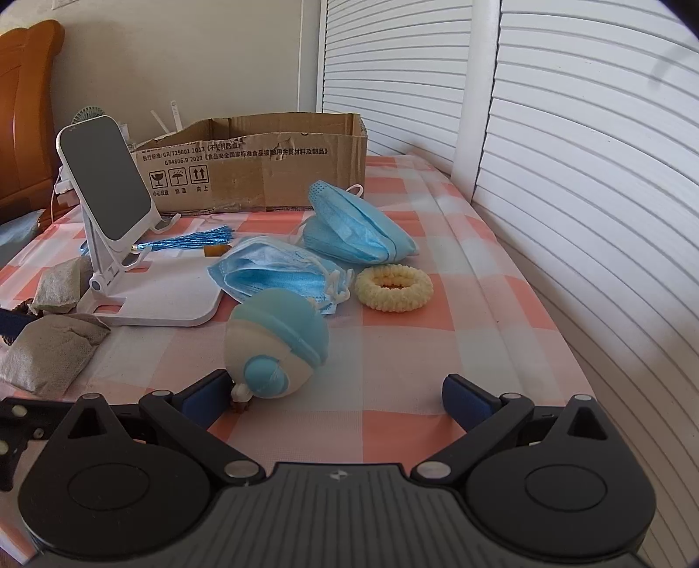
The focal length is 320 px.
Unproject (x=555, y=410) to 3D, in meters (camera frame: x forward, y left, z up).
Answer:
(0.078, -0.065, -0.033)

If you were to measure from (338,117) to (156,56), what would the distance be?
74.4 centimetres

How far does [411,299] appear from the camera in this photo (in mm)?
188

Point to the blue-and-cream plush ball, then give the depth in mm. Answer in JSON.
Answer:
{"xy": [275, 344], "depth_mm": 126}

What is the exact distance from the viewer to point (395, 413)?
140 mm

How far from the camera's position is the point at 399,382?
0.155 meters

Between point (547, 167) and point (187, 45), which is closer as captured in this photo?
point (547, 167)

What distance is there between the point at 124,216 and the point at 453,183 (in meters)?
0.415

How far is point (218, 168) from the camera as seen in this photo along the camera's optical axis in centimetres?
28.4

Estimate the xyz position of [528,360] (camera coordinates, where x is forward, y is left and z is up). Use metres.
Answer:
(0.162, -0.110, -0.035)

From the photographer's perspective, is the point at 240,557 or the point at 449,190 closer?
the point at 240,557

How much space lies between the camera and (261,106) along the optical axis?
3.002ft

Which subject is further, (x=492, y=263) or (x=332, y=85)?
(x=332, y=85)

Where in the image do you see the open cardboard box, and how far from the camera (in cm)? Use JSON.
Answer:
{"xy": [261, 161], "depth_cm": 28.2}

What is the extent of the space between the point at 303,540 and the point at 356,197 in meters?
0.221

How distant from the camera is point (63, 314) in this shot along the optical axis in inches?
6.95

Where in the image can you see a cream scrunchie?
[393,288]

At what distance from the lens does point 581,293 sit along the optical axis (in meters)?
0.276

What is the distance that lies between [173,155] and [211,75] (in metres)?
0.794

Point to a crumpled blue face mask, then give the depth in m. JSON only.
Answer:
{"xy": [275, 271], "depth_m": 0.186}

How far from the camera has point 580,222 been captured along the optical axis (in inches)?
10.17
